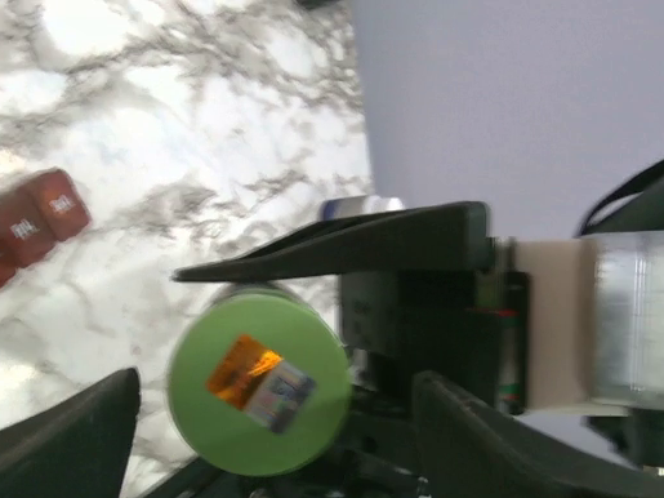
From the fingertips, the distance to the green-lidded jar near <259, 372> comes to 0.6 inches.
